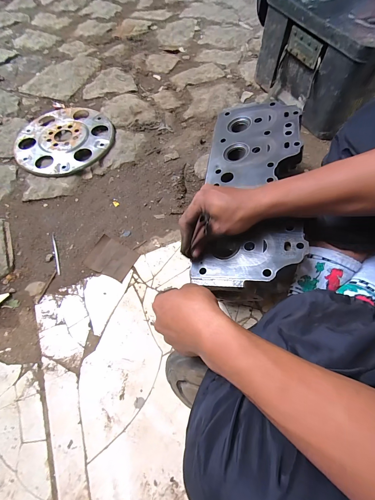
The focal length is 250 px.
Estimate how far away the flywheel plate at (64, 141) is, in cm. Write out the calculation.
Edge pixels: (16, 163), (108, 117)
True size ≈ 28.0 cm
Size in pixels = √((108 − 16)² + (163 − 117)²) = 103 px
Distance from the camera = focal length × true size / size in pixels = 250 × 28.0 / 103 = 68.0 cm
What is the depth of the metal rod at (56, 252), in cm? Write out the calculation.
Edge pixels: (52, 234), (59, 275)
True size ≈ 9.1 cm
Size in pixels = √((59 − 52)² + (275 − 234)²) = 42 px
Distance from the camera = focal length × true size / size in pixels = 250 × 9.1 / 42 = 54.2 cm
